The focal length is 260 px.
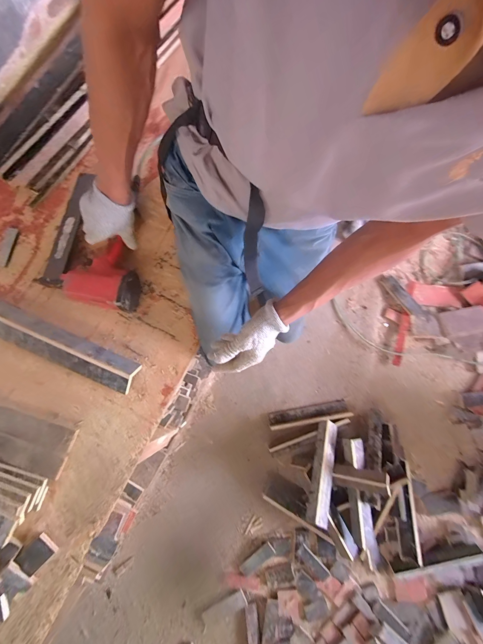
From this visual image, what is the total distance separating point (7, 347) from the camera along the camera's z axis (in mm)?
609

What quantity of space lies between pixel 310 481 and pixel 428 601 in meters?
0.809

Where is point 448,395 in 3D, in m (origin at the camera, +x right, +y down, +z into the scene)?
(1.135, 0.406, 1.442)

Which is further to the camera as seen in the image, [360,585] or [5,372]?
[360,585]

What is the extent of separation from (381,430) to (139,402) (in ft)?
3.653

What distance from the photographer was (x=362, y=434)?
1.195m

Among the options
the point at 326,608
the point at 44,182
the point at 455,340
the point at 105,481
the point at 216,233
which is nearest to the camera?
the point at 216,233

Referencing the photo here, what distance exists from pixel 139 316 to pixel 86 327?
122 millimetres

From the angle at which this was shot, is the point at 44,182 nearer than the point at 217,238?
No

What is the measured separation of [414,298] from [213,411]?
1.221 m

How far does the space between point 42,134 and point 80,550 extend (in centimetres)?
100.2

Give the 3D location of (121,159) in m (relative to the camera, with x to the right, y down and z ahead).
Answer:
(-0.185, -0.251, 0.405)

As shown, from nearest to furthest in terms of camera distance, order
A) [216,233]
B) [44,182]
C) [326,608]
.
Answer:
[216,233] → [44,182] → [326,608]

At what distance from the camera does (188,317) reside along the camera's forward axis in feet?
2.157

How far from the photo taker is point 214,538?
115.5cm

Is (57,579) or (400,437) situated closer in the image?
(57,579)

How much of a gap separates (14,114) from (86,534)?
1.091 meters

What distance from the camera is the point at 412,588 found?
1194 mm

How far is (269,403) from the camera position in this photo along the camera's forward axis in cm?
127.9

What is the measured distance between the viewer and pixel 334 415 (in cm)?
125.8

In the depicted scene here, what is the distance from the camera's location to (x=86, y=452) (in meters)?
0.580

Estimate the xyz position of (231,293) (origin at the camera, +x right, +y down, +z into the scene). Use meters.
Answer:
(-0.022, -0.063, 0.572)

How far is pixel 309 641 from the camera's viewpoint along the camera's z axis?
1.099 meters
